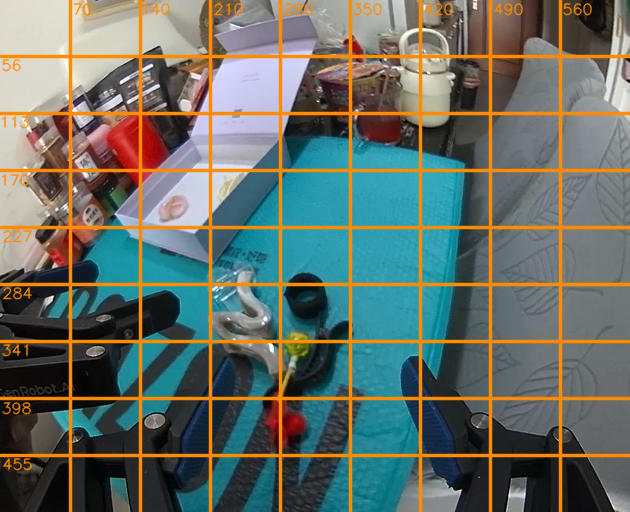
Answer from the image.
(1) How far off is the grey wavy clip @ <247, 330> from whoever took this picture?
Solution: It's 27.7 centimeters away.
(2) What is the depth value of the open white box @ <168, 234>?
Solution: Roughly 38.1 centimeters.
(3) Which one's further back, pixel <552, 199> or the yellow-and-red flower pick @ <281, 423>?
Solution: Pixel <552, 199> is the more distant one.
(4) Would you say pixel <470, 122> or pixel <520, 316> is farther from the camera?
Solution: Pixel <470, 122> sits farther back.
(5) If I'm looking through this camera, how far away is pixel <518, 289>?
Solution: 32.5 centimeters, roughly.
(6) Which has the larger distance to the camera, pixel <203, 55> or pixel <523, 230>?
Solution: Pixel <203, 55> lies farther out.
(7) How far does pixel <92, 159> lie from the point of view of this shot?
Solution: I'd say 46.1 centimeters.
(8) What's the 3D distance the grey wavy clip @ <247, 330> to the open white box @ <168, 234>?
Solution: They're about 19.9 centimeters apart.
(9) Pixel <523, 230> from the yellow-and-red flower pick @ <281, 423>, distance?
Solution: Approximately 39.2 centimeters.
